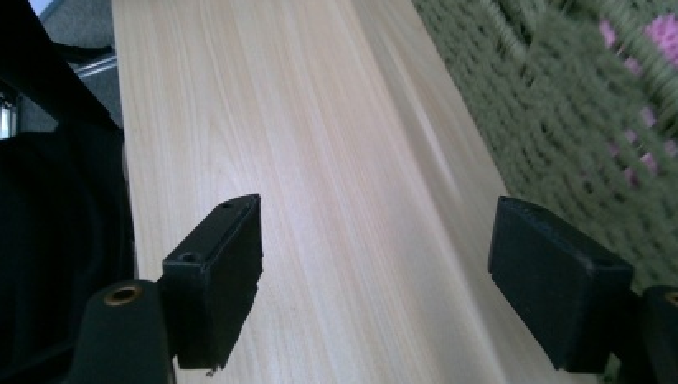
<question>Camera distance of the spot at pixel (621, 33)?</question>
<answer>In camera coordinates, the spot at pixel (621, 33) has a depth of 107 millimeters.</answer>
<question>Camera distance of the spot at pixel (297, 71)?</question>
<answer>In camera coordinates, the spot at pixel (297, 71) has a depth of 268 millimeters.</answer>
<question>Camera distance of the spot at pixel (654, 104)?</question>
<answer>In camera coordinates, the spot at pixel (654, 104) has a depth of 103 millimeters.</answer>
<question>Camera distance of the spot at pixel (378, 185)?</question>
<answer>In camera coordinates, the spot at pixel (378, 185) has a depth of 229 millimeters.</answer>
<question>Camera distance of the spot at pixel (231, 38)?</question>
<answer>In camera coordinates, the spot at pixel (231, 38) has a depth of 289 millimeters.</answer>
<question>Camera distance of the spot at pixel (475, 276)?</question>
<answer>In camera coordinates, the spot at pixel (475, 276) has a depth of 202 millimeters.</answer>
